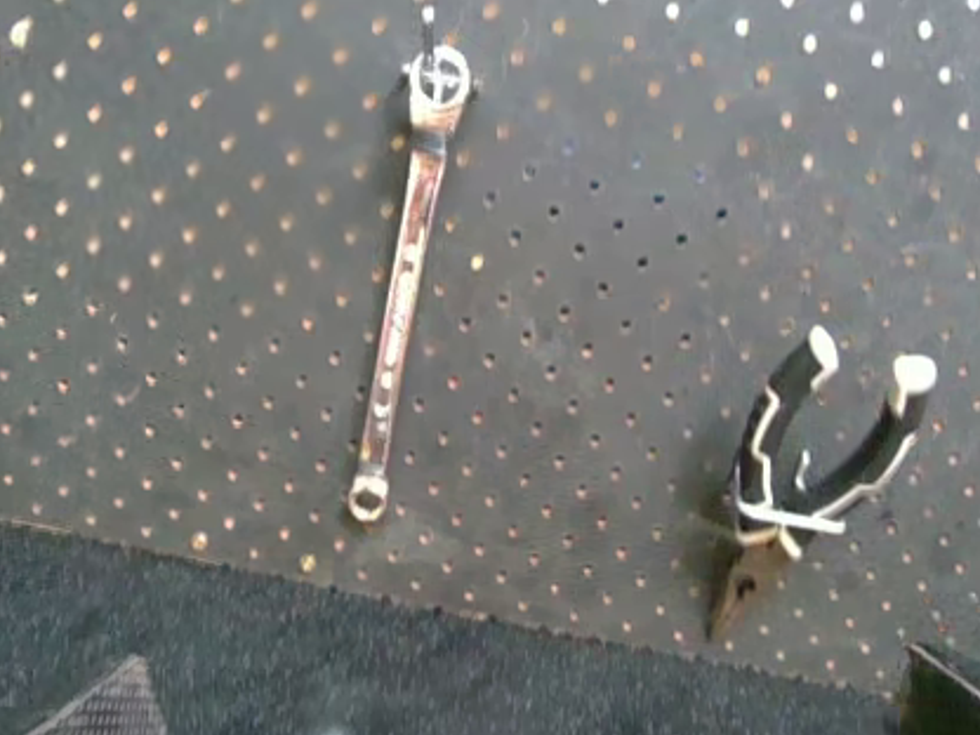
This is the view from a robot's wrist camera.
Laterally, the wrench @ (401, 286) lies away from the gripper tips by 2.3 inches left.
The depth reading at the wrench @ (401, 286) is 12.3 inches.
